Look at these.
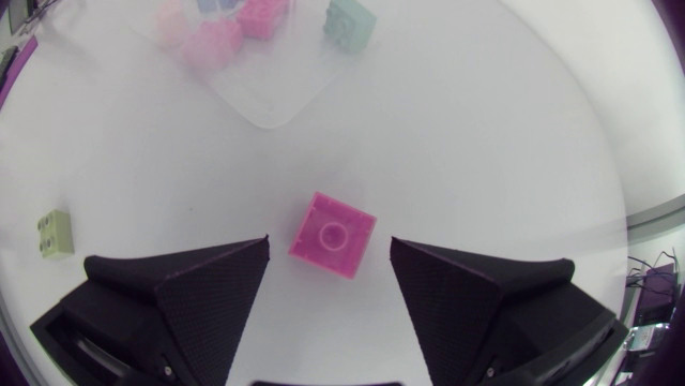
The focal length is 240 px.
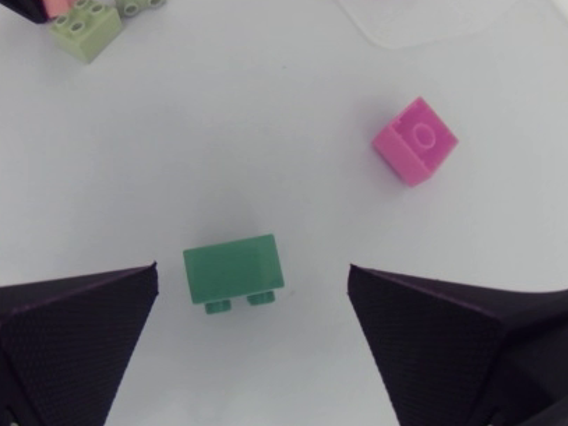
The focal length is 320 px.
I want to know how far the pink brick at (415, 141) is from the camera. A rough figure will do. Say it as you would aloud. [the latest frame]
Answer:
one hundred forty millimetres
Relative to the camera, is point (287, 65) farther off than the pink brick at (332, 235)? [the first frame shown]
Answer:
yep
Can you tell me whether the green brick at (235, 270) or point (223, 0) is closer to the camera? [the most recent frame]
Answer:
the green brick at (235, 270)
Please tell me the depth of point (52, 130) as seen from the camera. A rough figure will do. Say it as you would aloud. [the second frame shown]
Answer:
one hundred thirty millimetres
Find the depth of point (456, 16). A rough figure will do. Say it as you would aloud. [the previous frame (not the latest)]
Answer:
two hundred nineteen millimetres
